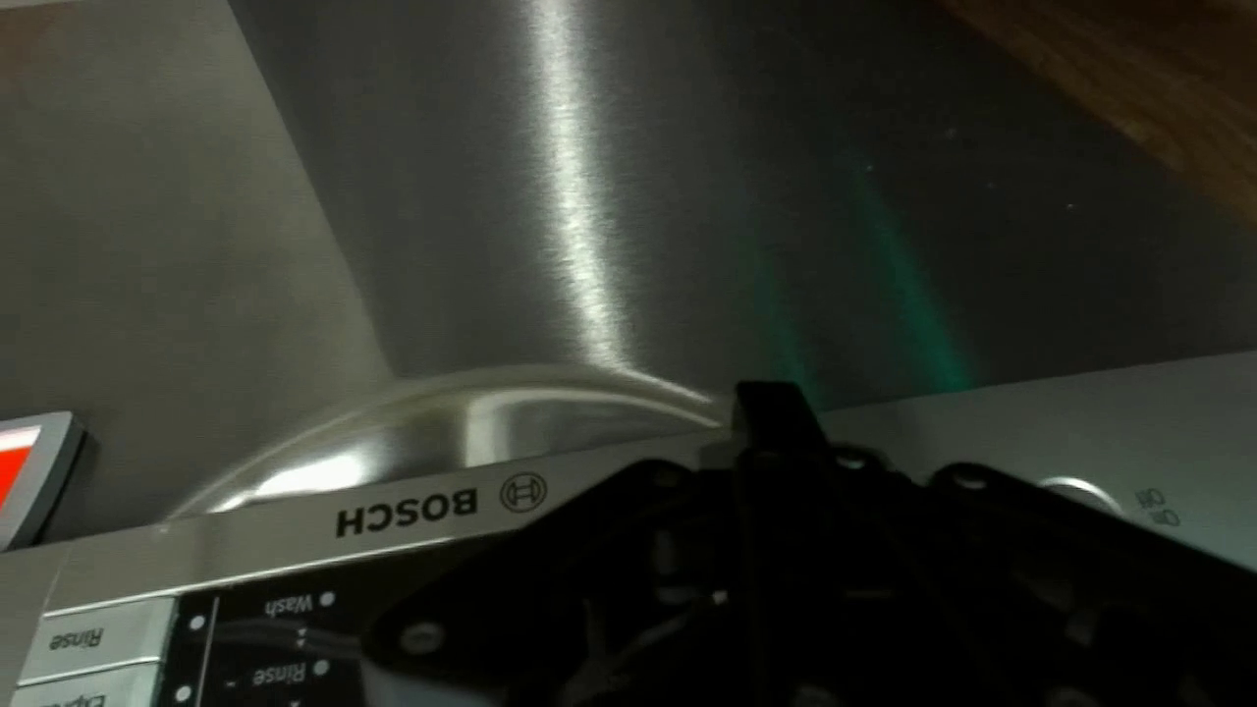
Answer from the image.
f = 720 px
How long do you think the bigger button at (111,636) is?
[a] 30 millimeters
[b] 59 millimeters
a
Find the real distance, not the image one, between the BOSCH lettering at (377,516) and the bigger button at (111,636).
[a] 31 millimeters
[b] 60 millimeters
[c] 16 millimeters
b
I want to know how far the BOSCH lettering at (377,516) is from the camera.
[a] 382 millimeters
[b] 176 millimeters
b
